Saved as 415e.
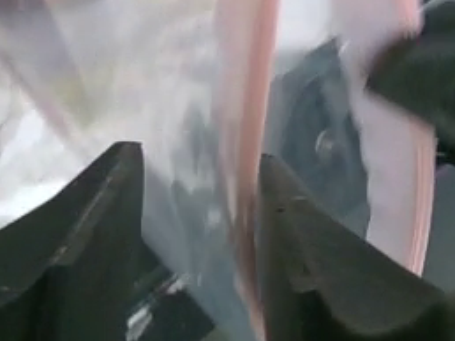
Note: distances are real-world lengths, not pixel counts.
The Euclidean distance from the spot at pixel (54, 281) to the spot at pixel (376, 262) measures 0.039 m.
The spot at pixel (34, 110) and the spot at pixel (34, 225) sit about 0.313 m from each other.
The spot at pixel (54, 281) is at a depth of 0.081 m.
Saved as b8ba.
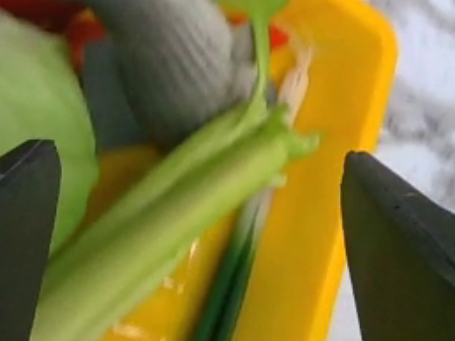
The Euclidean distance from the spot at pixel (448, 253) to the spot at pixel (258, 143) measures 0.197 m.
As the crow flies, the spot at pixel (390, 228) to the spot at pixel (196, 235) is 0.177 m.
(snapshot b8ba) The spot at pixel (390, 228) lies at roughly 0.109 m from the camera.
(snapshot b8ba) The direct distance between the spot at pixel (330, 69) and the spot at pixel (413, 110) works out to 0.112 m.
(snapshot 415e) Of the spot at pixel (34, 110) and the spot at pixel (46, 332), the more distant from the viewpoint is the spot at pixel (34, 110).
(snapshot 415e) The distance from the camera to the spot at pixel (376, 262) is 0.089 m.
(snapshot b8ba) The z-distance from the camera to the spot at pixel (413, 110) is 0.459 m.
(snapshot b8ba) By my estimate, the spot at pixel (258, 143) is 0.287 m from the camera.
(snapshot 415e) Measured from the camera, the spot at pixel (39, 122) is 0.403 m away.
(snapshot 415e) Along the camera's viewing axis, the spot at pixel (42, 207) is 0.107 m out.
